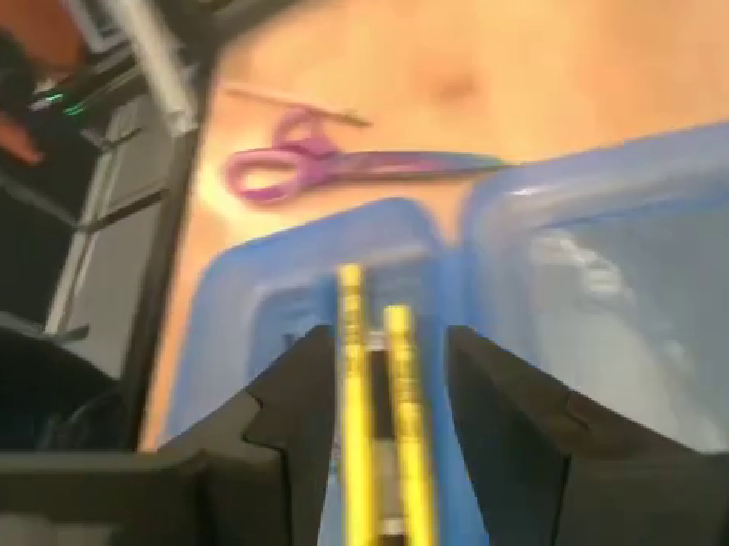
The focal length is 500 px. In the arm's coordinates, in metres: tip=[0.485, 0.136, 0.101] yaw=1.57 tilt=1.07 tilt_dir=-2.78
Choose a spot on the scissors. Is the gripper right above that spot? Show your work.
Scissors: pixel (308, 154)
Spot straight below the gripper: (530, 454)
Offset right in the image: about -0.100 m
Offset up in the image: about 0.197 m
Image right, in the arm's axes = (cos(yaw), sin(yaw)) = (cos(1.57), sin(1.57)) = (0.001, 1.000)
Image up, in the arm's axes = (-sin(yaw), cos(yaw)) = (-1.000, 0.001)
Move = offset right * image right + offset up * image up = -0.100 * (0.001, 1.000) + 0.197 * (-1.000, 0.001) = (-0.197, -0.100) m
Goal = tip + move = (0.485, 0.136) + (-0.197, -0.100) = (0.288, 0.036) m
Distance to move = sqrt((-0.197)^2 + (-0.100)^2) = 0.221 m
Lined up (within 0.02 m)? 0.221 >= 0.02, so no
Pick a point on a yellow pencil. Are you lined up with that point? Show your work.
Yellow pencil: pixel (403, 363)
Spot straight below the gripper: (530, 454)
Offset right in the image: about -0.042 m
Offset up in the image: about 0.041 m
Image right, in the arm's axes = (cos(yaw), sin(yaw)) = (cos(1.57), sin(1.57)) = (0.001, 1.000)
Image up, in the arm's axes = (-sin(yaw), cos(yaw)) = (-1.000, 0.001)
Move = offset right * image right + offset up * image up = -0.042 * (0.001, 1.000) + 0.041 * (-1.000, 0.001) = (-0.041, -0.042) m
Goal = tip + move = (0.485, 0.136) + (-0.041, -0.042) = (0.444, 0.094) m
Distance to move = sqrt((-0.041)^2 + (-0.042)^2) = 0.059 m
Lined up (within 0.02 m)? 0.059 >= 0.02, so no
